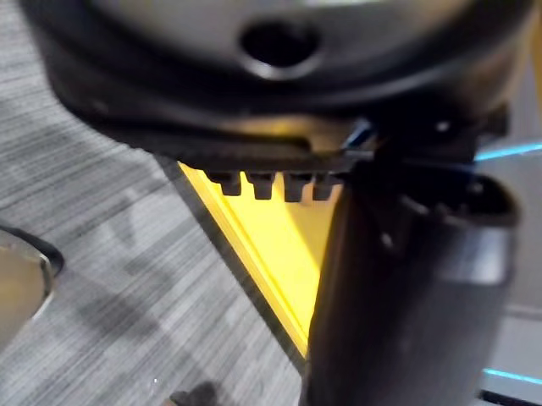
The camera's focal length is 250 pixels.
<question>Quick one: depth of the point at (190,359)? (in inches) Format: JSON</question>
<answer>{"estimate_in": 26.2}</answer>
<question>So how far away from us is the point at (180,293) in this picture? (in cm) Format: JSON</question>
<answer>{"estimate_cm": 66.0}</answer>
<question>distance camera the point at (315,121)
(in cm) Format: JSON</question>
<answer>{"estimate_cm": 5.5}</answer>
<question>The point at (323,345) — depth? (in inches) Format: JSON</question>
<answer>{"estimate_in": 2.5}</answer>
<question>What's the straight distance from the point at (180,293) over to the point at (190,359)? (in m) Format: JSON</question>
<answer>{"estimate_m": 0.172}</answer>
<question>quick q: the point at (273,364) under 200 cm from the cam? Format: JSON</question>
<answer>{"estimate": true}</answer>
